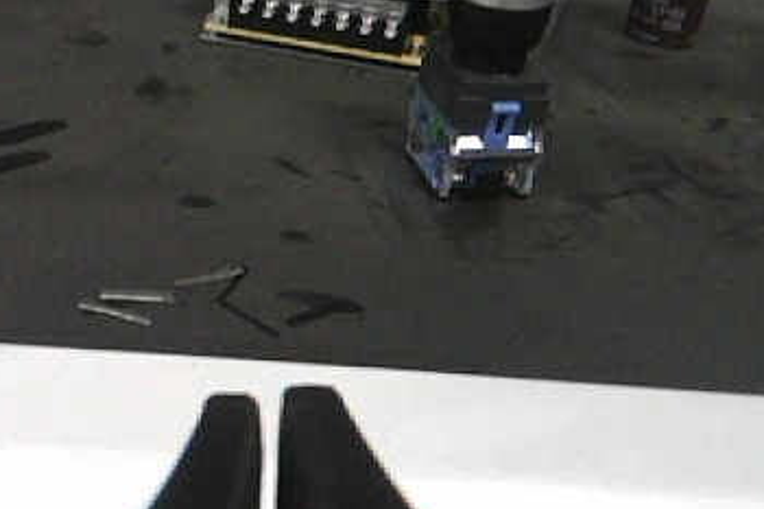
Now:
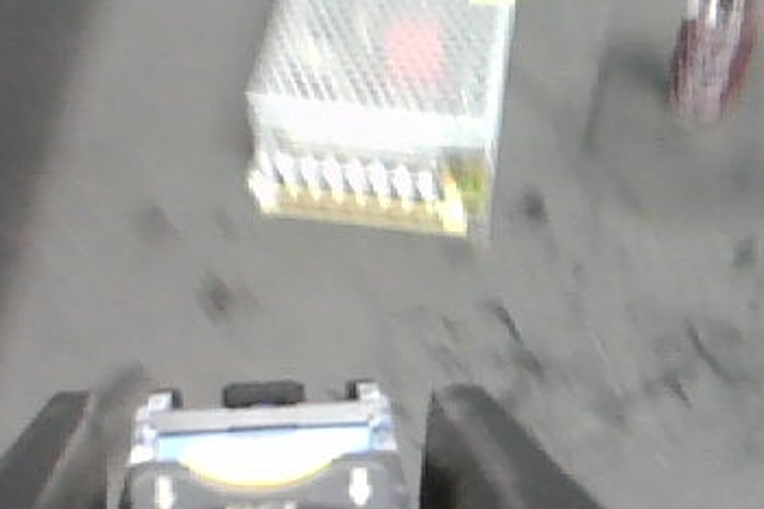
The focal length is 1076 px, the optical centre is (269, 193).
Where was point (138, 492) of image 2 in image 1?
moved
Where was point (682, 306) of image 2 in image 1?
[657, 147]
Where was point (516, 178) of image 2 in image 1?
hidden
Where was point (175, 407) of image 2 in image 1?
moved
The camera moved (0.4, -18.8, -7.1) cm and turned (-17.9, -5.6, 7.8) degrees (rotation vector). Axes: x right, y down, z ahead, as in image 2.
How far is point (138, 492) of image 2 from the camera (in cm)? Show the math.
Same point in image 1: it moved, so can't triangulate
Depth ≈ 10.5 cm
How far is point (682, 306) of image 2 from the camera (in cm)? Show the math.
Same point in image 1: (657, 147)
Lens distortion: small
Corrected for the turn = (657, 147) rotated by (17.9, 5.6, -7.8) degrees = (780, -284)
Shift in y = -284 - 306 = -590 px
Pixels from centre = -284 - 193 = -477 px
Depth = (focal length * move down - pixels from centre * move ahead) / shift = (1076 * (-18.8) - (-477) * (-7.1)) / (-590) = (-20228.8 - 3386.7) / (-590) = -23615.5 / (-590) = 40.0 cm
